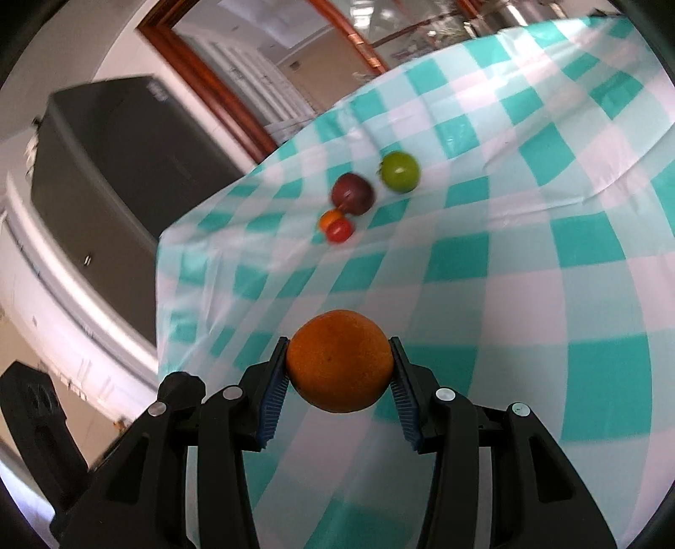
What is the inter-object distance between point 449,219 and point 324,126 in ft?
1.060

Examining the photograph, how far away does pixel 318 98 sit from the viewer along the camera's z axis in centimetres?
338.9

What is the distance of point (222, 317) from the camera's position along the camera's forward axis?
1.364 ft

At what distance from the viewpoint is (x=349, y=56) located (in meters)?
3.104

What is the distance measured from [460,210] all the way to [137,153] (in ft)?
3.637

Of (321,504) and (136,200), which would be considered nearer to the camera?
(321,504)

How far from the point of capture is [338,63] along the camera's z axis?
10.327 feet

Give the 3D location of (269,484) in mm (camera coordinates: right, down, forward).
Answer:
(-50, 144, 138)

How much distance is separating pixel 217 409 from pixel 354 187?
35.0cm

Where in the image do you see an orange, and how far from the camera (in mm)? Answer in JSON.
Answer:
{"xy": [340, 359], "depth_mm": 91}

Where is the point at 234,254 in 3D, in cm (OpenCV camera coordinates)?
(-17.6, -4.5, 41.1)

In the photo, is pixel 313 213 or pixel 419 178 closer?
pixel 419 178

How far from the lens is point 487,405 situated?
4.30 inches

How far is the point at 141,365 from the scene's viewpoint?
1.122 meters

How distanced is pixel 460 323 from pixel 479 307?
0.017m

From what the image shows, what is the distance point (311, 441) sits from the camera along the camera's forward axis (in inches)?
5.95

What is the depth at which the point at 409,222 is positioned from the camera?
28.1cm

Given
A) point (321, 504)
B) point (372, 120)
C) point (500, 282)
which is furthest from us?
point (372, 120)
